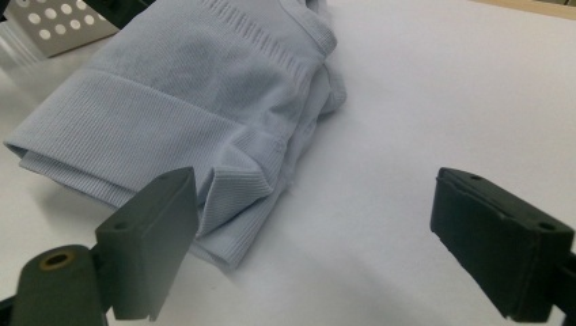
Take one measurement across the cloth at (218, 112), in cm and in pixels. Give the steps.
Actual size ≈ 12.4 cm
Opposite edges: (109, 42), (295, 162)
Apparent size = √((295 − 109)² + (162 − 42)²) = 221 px
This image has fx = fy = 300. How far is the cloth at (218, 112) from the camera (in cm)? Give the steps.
Depth = focal length × actual size / apparent size = 300 × 12.4 / 221 = 16.8 cm
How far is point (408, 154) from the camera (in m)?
0.185
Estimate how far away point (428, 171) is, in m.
0.173
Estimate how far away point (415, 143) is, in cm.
19.0
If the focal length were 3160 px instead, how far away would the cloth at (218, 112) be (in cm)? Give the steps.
Depth = focal length × actual size / apparent size = 3160 × 12.4 / 221 = 177.3 cm
